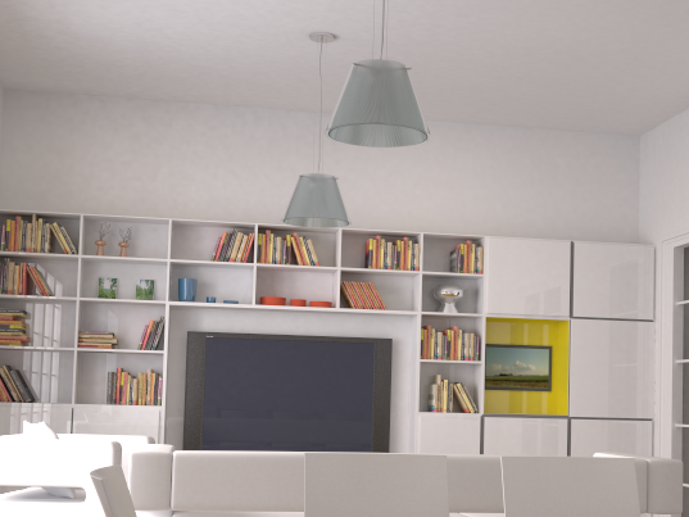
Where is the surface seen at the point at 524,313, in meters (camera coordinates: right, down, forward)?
(1.48, 0.45, 9.29)

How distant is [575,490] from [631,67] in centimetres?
493

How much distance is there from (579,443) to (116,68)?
4.69 m

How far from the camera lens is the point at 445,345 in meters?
9.22

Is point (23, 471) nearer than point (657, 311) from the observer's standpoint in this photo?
Yes

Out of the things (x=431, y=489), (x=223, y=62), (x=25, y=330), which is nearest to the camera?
(x=431, y=489)

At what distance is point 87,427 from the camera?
28.7ft

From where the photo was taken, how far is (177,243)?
930 centimetres

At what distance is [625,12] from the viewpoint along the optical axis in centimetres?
693

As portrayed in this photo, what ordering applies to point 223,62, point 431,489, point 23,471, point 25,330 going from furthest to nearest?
point 25,330, point 223,62, point 23,471, point 431,489

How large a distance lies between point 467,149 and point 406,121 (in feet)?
16.6

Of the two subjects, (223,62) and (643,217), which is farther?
(643,217)

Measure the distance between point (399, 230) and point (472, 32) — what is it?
100 inches

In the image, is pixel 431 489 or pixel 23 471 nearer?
pixel 431 489

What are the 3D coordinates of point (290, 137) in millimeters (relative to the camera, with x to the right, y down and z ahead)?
(-443, -1000, 9610)

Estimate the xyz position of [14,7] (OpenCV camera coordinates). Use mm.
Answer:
(-2053, -1564, 7373)

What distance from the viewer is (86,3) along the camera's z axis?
23.7 feet

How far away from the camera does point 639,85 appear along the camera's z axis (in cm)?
846

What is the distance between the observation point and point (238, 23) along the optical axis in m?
7.49

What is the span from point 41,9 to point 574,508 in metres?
5.12

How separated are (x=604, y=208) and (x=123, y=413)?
444 centimetres

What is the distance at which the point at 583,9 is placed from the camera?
6.92 metres

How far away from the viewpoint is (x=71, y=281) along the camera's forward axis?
9.15 metres
